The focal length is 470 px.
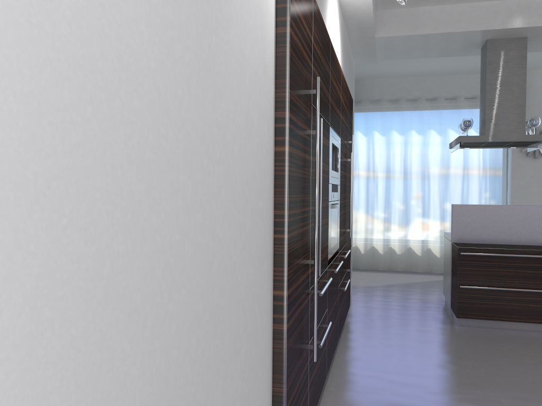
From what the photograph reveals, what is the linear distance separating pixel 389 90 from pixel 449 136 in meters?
1.34

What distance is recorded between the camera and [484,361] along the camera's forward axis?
398cm

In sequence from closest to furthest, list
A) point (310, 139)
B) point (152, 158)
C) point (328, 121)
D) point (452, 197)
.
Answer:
point (152, 158)
point (310, 139)
point (328, 121)
point (452, 197)

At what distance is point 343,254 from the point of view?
14.9 ft

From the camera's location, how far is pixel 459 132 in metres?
8.14

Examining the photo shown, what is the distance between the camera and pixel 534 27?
16.3 ft

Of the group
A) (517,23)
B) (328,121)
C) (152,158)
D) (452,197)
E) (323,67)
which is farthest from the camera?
(452,197)

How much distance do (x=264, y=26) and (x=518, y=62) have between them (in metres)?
4.62

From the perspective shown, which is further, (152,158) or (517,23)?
(517,23)

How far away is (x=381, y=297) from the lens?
251 inches

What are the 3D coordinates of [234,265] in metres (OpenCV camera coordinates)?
(-0.11, 0.20, 1.48)

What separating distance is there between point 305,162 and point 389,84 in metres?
6.74

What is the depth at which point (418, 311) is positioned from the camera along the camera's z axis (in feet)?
18.6

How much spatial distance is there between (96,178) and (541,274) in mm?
5132

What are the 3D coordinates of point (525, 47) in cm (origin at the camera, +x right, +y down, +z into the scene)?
(287, -175, 529)

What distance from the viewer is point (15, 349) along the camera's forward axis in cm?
61

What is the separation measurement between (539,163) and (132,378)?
332 inches

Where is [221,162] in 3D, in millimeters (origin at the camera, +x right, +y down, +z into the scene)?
(-142, -116, 1344)

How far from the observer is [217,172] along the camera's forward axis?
132cm

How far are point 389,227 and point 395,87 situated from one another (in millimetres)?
2529

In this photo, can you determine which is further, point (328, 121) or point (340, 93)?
point (340, 93)

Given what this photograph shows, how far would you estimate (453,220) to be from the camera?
17.9 ft

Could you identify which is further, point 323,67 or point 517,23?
point 517,23
